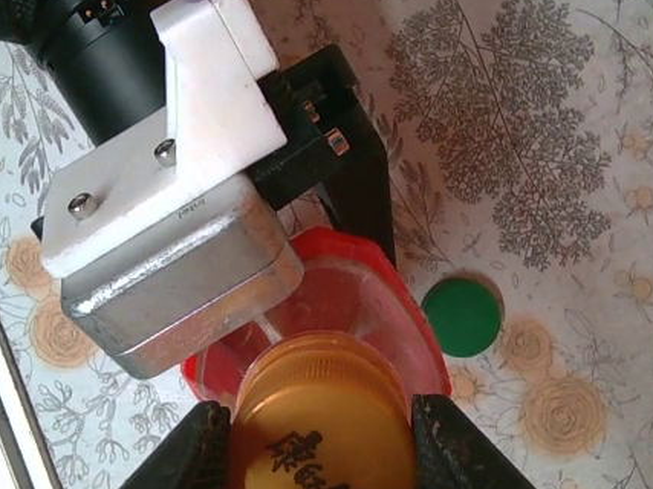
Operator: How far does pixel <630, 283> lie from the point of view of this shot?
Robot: 31.3 cm
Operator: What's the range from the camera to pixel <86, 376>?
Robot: 31.3 cm
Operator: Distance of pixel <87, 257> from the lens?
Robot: 10.9 cm
